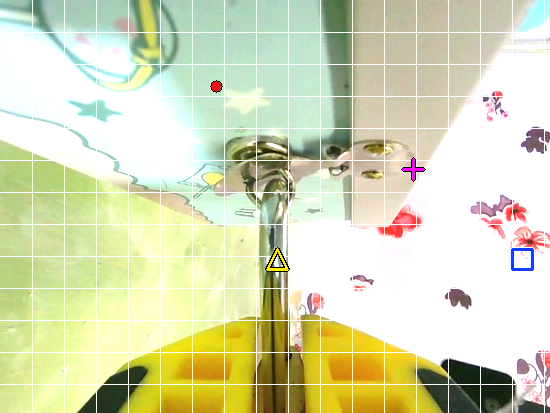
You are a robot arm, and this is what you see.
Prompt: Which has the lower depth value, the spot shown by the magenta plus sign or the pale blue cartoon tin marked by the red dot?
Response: the pale blue cartoon tin marked by the red dot

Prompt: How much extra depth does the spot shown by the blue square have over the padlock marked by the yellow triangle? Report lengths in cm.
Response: about 51.5 cm

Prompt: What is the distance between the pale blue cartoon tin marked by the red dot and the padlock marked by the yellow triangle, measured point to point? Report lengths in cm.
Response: about 3.5 cm

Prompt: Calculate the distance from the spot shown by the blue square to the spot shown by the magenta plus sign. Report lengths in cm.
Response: about 65.8 cm

